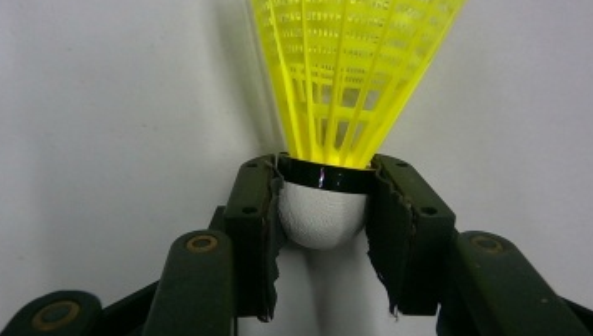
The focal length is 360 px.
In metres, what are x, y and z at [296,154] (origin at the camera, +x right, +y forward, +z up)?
(0.000, 0.083, 0.003)

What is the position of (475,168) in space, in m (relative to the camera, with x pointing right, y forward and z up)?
(0.058, 0.119, 0.000)

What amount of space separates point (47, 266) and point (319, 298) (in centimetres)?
8.0

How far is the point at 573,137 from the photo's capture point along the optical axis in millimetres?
124

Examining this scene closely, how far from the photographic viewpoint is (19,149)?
10.7cm

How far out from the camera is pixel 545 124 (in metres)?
0.123

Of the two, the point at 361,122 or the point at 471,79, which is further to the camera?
the point at 471,79

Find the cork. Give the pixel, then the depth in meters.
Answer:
(323, 213), 0.082 meters

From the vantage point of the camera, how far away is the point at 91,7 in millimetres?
115

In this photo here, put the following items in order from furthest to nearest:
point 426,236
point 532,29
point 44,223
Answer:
point 532,29 > point 44,223 > point 426,236

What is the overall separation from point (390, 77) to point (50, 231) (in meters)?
0.103

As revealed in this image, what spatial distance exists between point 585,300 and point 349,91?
0.108 m

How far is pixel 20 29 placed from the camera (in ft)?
0.367

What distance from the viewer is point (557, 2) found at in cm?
13.0

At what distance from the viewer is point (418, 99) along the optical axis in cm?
12.0

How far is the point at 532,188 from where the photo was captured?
0.120m

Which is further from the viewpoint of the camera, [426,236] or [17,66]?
[17,66]

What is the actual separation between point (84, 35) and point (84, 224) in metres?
0.059

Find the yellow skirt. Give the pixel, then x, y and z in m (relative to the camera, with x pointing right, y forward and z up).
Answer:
(356, 57), at (0.012, 0.072, 0.022)
